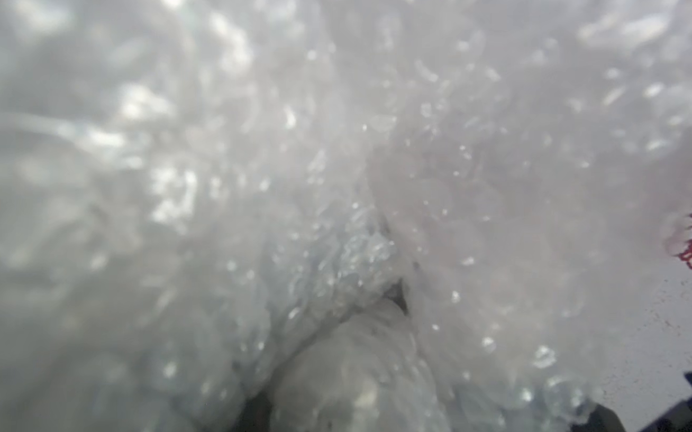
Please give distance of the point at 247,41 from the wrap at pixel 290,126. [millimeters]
16 millimeters

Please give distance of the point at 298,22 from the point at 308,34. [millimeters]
3 millimeters

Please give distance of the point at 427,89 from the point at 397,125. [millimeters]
9 millimeters

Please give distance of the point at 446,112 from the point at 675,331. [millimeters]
730 millimeters

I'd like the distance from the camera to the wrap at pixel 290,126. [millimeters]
67 millimeters

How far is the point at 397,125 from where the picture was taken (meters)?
0.085 meters

